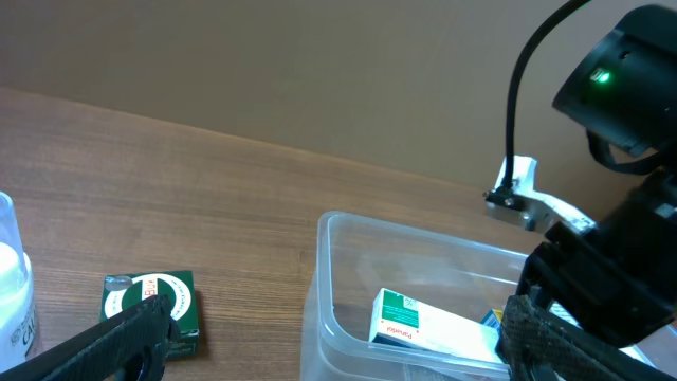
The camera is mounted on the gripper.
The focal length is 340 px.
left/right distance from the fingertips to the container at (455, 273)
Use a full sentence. The side-to-side move that centers the gripper on the container at (455, 273) is 11.2 cm to the right.
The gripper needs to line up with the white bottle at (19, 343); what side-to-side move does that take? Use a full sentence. I need to move sideways to line up with the white bottle at (19, 343), and the move is 14.4 cm to the left.
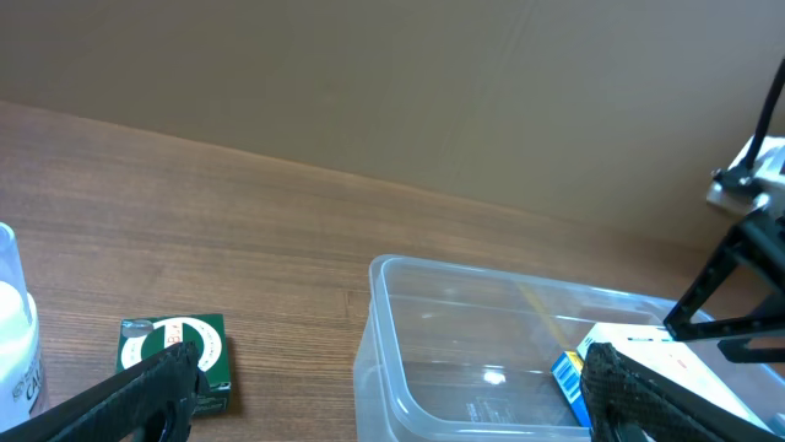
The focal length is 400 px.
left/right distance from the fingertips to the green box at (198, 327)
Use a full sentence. The side-to-side move that centers the gripper on the green box at (198, 327) is 13.2 cm to the left.
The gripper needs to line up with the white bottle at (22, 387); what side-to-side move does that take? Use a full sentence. I need to move sideways to line up with the white bottle at (22, 387), and the move is 14.4 cm to the left.
